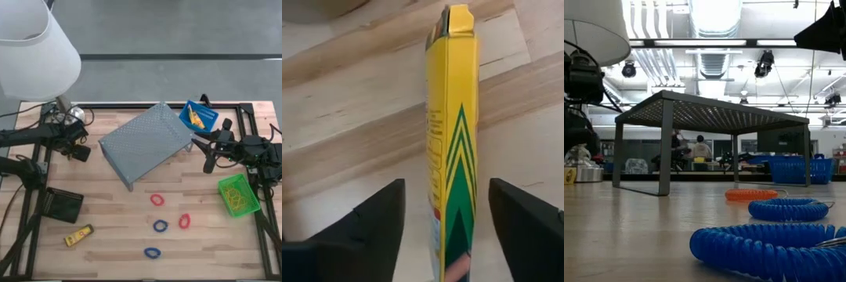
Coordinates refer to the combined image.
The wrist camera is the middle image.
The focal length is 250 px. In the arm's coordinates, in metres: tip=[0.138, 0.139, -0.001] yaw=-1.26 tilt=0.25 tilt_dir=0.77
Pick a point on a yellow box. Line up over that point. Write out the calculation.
Yellow box: at (452, 141)
Spot straight below the gripper: (449, 187)
Error right in the picture: about 0.002 m
Error up in the picture: about 0.022 m
Picture right, in the arm's axes = (cos(yaw), sin(yaw)) = (cos(-1.26), sin(-1.26)) = (0.306, -0.952)
Picture up, in the arm's axes = (-sin(yaw), cos(yaw)) = (0.952, 0.306)
Move = error right * picture right + error up * picture up = 0.002 * (0.306, -0.952) + 0.022 * (0.952, 0.306) = (0.022, 0.005) m
Goal = tip + move = (0.138, 0.139) + (0.022, 0.005) = (0.160, 0.144) m
Length of the move = sqrt(0.022^2 + 0.005^2) = 0.023 m
Lined up to begin with (within 0.02 m)? 0.023 >= 0.02, so no
